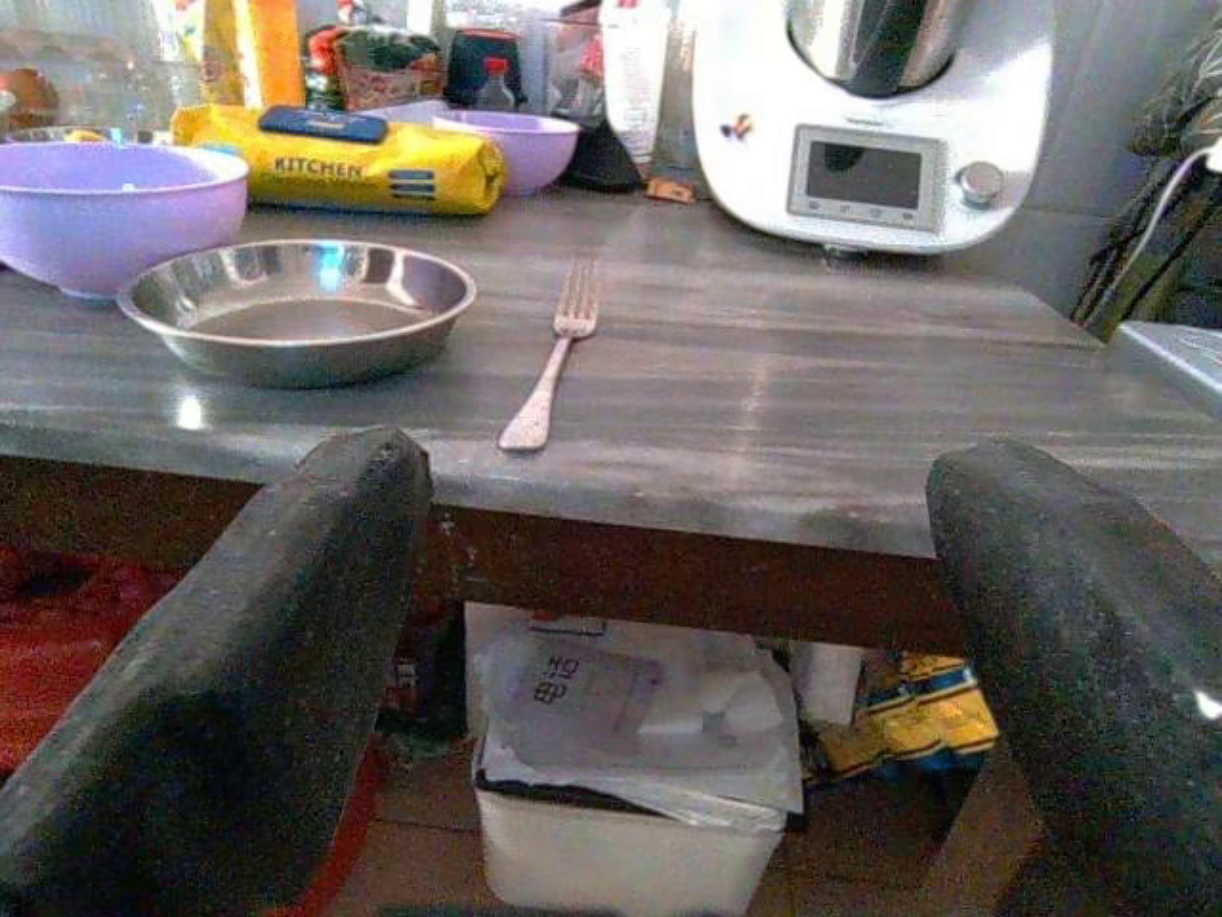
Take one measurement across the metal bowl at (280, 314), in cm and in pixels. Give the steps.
Physical span ≈ 13.6 cm
Edge pixels: (126, 314), (459, 314)
Span in pixels = 459 - 126 = 333 px
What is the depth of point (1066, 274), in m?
0.87
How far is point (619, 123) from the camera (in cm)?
79.2
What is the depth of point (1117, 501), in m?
0.08
